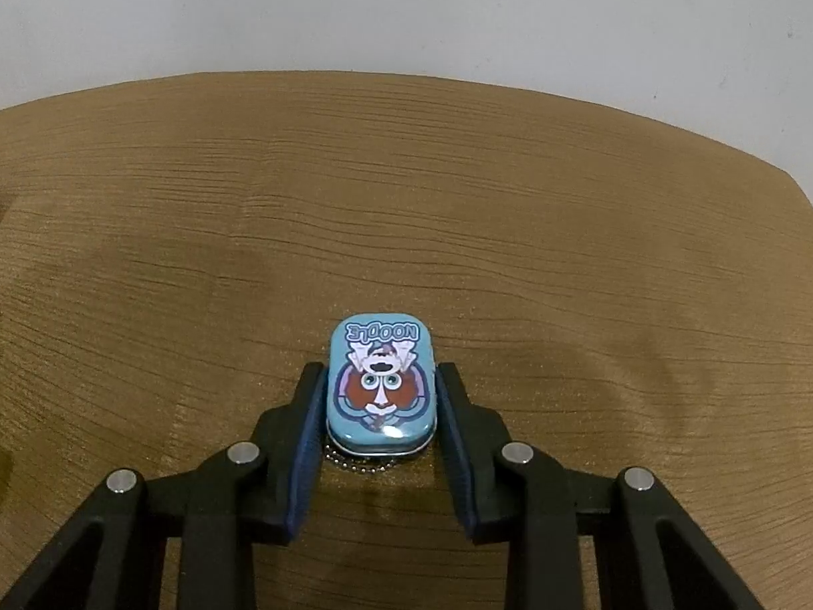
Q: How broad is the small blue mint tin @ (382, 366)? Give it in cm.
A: 2.9 centimetres
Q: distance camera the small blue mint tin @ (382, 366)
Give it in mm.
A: 115 millimetres
